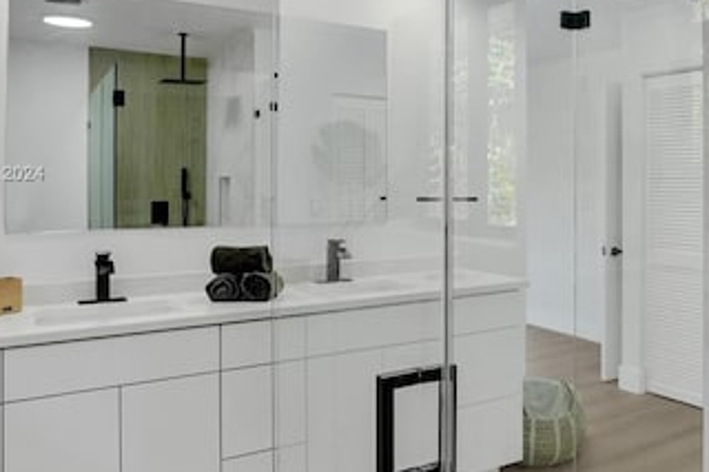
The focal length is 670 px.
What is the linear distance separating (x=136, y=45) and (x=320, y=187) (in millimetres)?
1451

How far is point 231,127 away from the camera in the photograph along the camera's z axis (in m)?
2.96

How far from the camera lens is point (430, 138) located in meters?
1.48

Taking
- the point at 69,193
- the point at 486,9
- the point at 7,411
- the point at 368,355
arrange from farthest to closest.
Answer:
the point at 69,193
the point at 7,411
the point at 368,355
the point at 486,9

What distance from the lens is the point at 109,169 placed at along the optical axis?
9.30 ft

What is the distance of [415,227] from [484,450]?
0.53 m

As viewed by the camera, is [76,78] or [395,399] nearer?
[395,399]

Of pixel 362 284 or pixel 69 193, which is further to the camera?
pixel 69 193

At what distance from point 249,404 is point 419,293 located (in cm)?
112

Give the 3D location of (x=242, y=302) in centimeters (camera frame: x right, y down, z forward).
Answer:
(-39, 23, 258)

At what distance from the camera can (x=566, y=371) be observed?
4.40ft

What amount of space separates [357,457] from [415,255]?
1.74 ft

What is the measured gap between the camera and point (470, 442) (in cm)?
152

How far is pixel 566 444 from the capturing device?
4.71 ft

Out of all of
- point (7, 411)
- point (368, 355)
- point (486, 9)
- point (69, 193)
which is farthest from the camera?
point (69, 193)

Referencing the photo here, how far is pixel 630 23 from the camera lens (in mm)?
1149

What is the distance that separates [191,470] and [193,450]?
0.06 meters

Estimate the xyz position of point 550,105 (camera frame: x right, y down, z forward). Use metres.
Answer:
(0.40, -0.26, 1.30)

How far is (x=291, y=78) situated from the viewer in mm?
2039

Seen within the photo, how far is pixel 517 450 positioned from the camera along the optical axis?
1493mm

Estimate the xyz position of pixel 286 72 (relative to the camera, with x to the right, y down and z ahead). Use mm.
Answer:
(-199, -507, 2087)

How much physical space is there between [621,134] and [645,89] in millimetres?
94

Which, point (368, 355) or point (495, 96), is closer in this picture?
point (495, 96)
